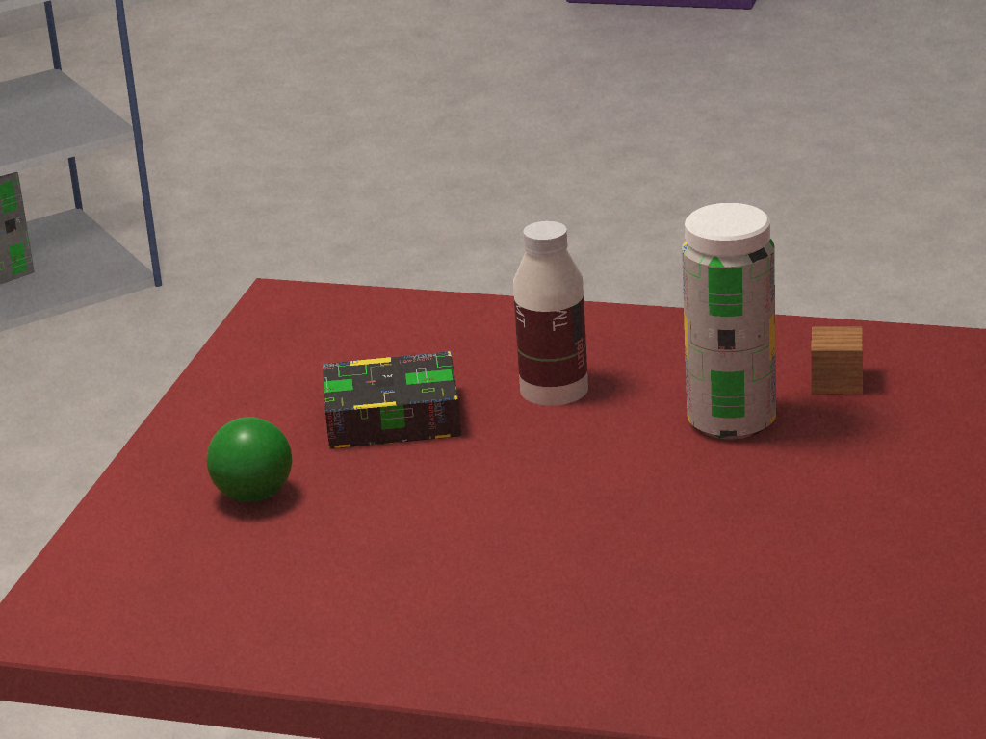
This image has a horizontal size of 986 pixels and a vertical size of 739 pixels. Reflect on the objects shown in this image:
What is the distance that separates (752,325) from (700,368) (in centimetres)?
4.8

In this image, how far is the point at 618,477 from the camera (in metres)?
1.714

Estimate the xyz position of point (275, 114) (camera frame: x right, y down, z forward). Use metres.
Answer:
(-0.354, -0.416, 4.188)

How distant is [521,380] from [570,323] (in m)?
0.062

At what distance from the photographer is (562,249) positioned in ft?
5.793

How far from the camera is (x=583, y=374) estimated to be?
5.938 ft

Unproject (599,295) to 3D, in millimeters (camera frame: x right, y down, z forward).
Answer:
(147, -101, 3536)

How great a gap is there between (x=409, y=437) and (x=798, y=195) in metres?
2.097

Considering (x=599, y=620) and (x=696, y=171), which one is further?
(x=696, y=171)

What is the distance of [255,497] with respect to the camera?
1696mm

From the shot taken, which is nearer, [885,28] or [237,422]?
[237,422]

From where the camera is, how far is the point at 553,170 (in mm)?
3920

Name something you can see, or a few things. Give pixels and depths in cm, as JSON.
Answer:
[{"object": "jar", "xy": [729, 320], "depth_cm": 170.0}, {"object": "ball", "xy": [248, 459], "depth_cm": 168.1}]

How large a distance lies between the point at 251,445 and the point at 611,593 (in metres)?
0.265

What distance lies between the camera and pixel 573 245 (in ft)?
12.080

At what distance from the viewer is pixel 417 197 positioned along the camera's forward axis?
386.4 cm

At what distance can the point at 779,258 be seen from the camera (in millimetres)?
3604

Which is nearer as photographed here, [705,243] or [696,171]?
[705,243]
